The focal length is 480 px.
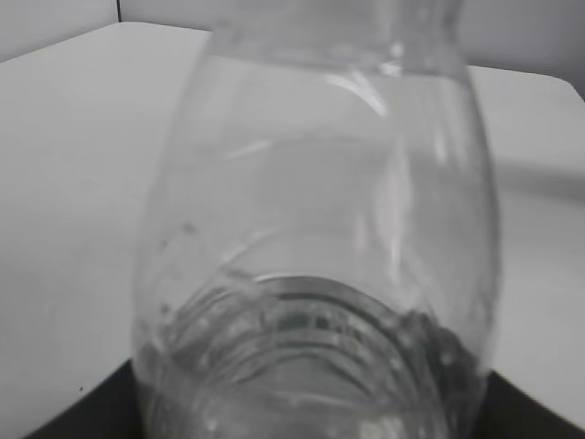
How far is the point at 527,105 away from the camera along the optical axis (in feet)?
1.42

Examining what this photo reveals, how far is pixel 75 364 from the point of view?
0.582 ft

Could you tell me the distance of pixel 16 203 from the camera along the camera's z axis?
10.04 inches

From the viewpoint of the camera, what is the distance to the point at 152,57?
475mm

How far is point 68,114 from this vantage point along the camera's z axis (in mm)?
350

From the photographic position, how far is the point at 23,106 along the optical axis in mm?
351

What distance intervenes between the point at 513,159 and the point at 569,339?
0.552 ft

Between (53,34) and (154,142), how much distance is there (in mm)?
286

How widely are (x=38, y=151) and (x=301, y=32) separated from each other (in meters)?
0.26

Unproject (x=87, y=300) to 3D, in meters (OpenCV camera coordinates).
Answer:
(-0.087, 0.034, 0.205)

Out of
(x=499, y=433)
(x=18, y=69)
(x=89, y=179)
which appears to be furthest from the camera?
(x=18, y=69)

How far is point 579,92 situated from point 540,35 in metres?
0.08

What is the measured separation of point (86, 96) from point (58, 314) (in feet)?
0.78

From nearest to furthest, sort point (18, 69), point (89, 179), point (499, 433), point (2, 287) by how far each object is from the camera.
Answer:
point (499, 433) → point (2, 287) → point (89, 179) → point (18, 69)

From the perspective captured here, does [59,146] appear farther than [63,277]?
Yes

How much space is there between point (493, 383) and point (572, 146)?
1.144 ft

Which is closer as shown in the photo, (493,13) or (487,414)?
(487,414)

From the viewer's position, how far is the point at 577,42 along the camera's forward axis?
0.49m

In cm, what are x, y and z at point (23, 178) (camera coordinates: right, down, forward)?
(-15.4, -2.4, 27.6)

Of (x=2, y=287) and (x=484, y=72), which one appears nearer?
(x=2, y=287)

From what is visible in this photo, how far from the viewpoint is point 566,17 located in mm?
479

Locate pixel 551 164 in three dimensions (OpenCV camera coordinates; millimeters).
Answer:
(183, -39, 340)

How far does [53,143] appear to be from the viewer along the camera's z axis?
1.026ft
